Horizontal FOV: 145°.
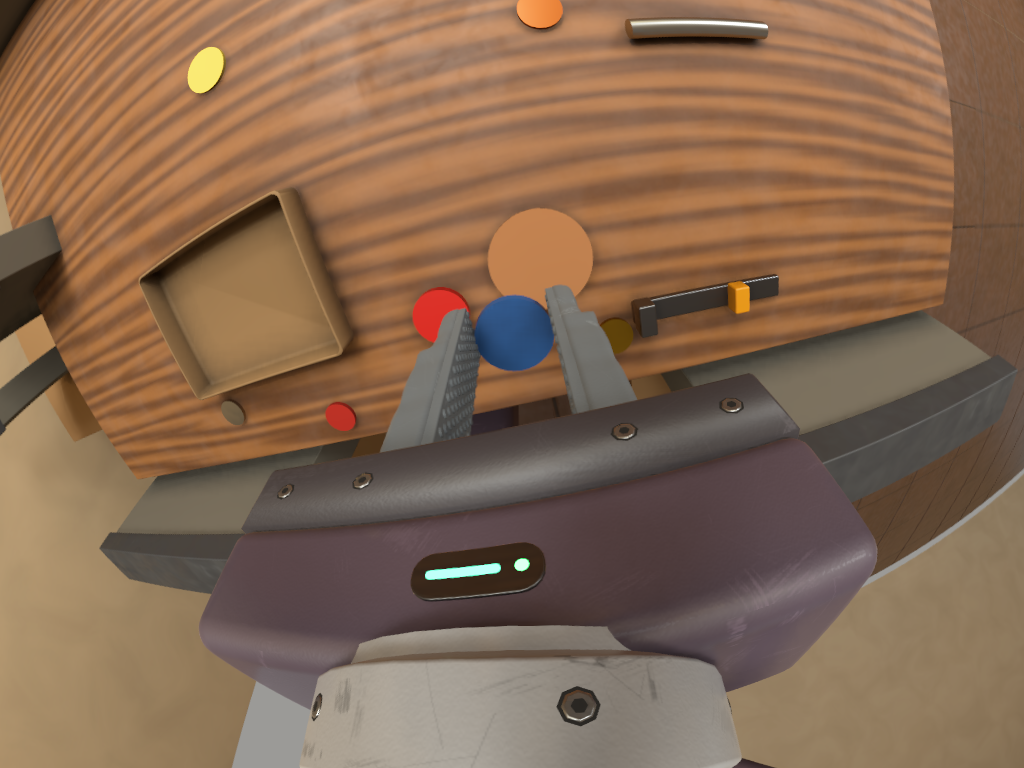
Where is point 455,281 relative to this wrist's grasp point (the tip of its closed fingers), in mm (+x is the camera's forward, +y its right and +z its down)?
(164, -50, -62)

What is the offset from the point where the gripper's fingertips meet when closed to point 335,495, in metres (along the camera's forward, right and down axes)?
(-0.111, -0.034, 0.050)

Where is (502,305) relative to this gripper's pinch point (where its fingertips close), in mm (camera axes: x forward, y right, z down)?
(-10, -4, -5)

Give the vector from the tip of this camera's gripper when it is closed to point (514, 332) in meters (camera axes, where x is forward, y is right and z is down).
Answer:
(-0.003, 0.001, 0.006)

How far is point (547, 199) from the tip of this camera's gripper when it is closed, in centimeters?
18.0

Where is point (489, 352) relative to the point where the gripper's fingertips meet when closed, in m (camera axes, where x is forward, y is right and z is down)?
(0.002, -0.010, 0.014)

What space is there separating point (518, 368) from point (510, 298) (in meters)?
0.035

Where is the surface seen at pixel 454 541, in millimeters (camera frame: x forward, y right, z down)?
(56, -8, 23)

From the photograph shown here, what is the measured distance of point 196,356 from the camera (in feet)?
1.235

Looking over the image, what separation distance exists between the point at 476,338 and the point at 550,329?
0.034 metres

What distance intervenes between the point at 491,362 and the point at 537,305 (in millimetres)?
35

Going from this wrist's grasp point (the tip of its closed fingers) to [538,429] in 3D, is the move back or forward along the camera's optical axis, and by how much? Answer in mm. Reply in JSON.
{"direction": "back", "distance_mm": 108}

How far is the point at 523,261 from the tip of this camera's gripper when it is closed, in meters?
0.169

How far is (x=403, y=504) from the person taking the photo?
67mm

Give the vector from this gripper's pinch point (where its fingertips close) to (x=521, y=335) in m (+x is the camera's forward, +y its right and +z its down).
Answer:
(-0.002, 0.005, 0.007)

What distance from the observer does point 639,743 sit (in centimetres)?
2.5

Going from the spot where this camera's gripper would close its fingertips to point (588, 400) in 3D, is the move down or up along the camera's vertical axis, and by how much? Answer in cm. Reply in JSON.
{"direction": "down", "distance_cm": 3.3}

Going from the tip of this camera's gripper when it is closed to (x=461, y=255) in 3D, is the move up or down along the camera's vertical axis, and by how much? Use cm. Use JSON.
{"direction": "up", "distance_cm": 8.2}

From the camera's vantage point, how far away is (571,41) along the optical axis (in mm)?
239

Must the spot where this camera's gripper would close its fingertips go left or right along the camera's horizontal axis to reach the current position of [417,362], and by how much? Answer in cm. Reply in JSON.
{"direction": "left", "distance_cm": 3.3}
